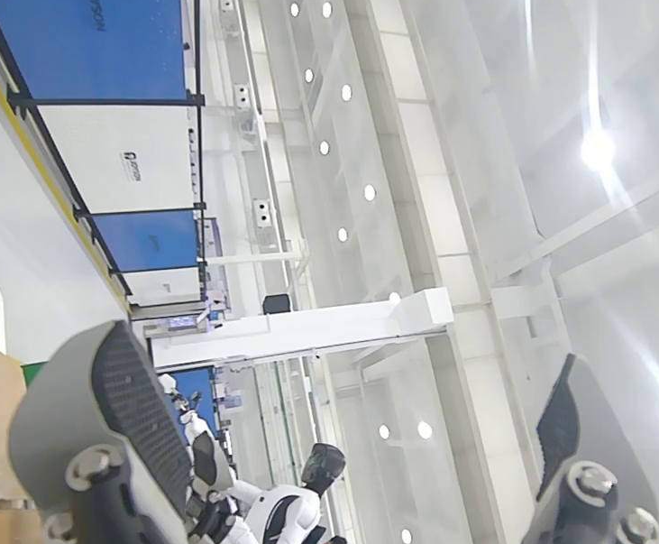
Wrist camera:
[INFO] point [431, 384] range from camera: 5.8 meters
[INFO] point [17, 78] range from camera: 2.6 meters
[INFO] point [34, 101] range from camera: 2.8 meters
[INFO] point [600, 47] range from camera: 4.0 meters
